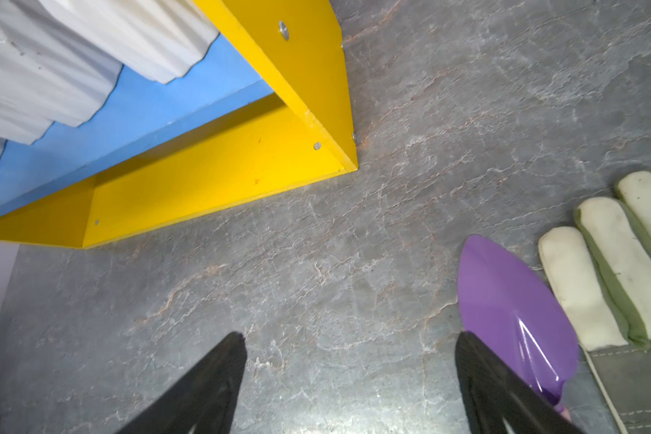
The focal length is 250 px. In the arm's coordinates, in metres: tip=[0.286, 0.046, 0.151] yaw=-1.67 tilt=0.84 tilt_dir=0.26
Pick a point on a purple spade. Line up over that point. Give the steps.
Purple spade: at (513, 315)
Going straight down, the gripper lands at: (406, 316)
Offset right in the image ≈ 0.079 m
Offset up in the image ≈ 0.006 m
Image right, in the arm's axes = (cos(yaw), sin(yaw)) = (cos(-1.67), sin(-1.67)) = (-0.099, -0.995)
Image up, in the arm's axes = (-sin(yaw), cos(yaw)) = (0.995, -0.099)
Move = offset right × image right + offset up × image up = 0.079 × (-0.099, -0.995) + 0.006 × (0.995, -0.099) = (-0.002, -0.079) m
Target = tip + move = (0.286, 0.046) + (-0.002, -0.079) = (0.284, -0.033) m
Length of the move = √((-0.002)² + (-0.079)²) = 0.079 m
Already lined up (within 0.02 m)? 0.079 ≥ 0.02, so no
